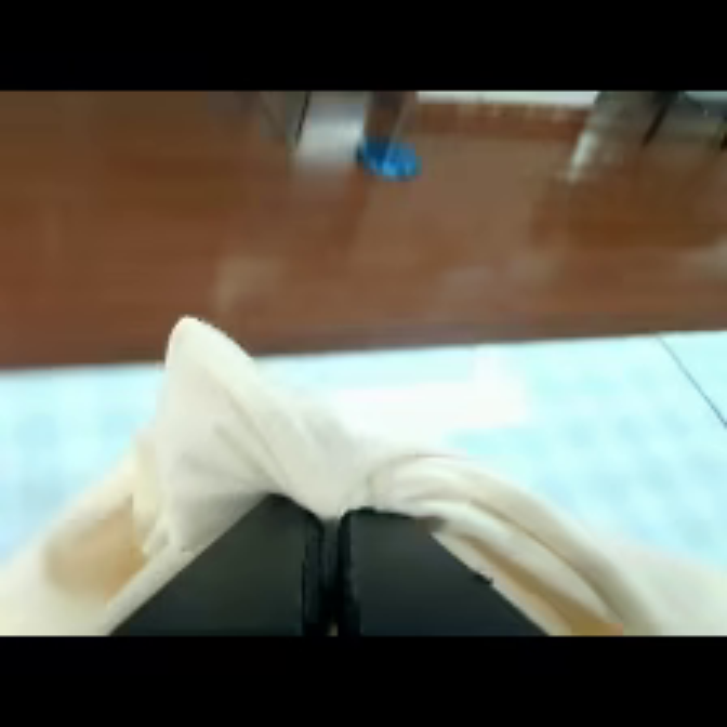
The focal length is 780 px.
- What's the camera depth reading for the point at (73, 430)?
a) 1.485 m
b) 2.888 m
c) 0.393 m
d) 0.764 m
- d) 0.764 m
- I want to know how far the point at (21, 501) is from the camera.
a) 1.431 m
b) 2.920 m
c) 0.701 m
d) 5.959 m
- c) 0.701 m
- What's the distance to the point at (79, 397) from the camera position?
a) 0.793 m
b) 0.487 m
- a) 0.793 m
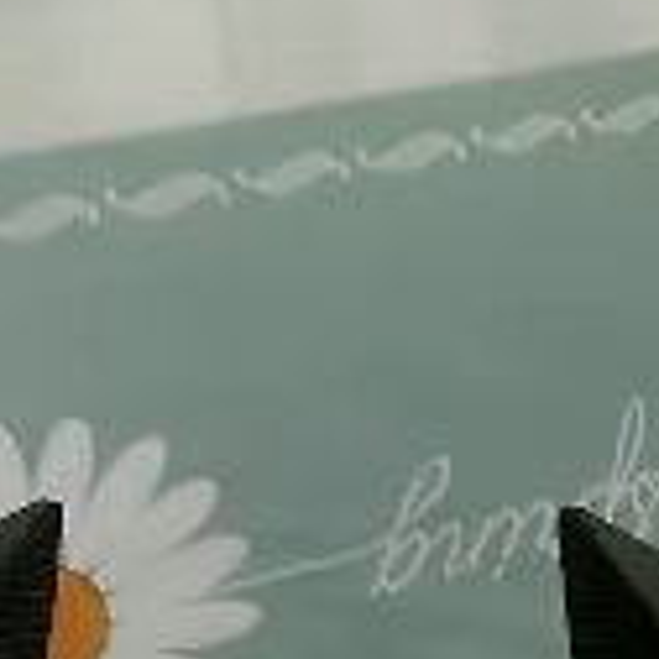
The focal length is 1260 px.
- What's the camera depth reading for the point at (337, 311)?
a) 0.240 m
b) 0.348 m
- b) 0.348 m
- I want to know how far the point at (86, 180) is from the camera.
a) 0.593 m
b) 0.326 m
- b) 0.326 m
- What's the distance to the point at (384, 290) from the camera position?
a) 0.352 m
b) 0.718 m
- a) 0.352 m
